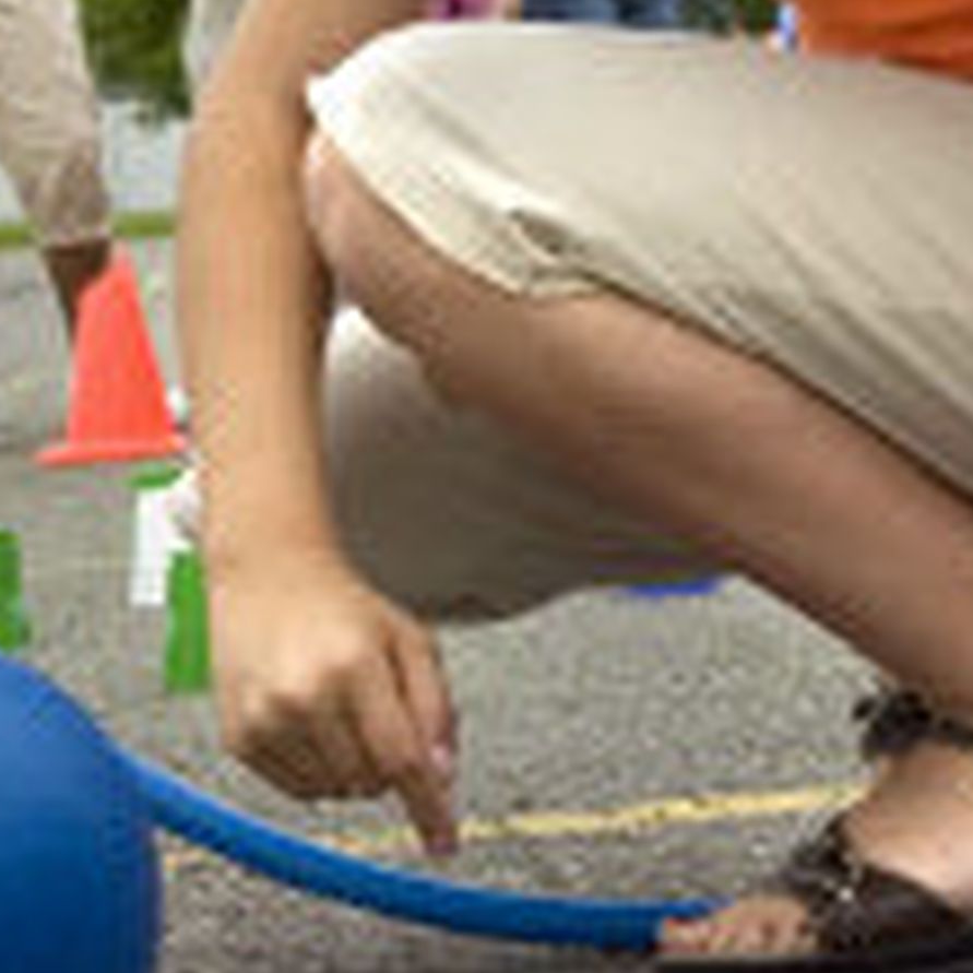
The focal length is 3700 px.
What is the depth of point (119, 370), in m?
6.988
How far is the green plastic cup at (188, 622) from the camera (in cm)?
407.8
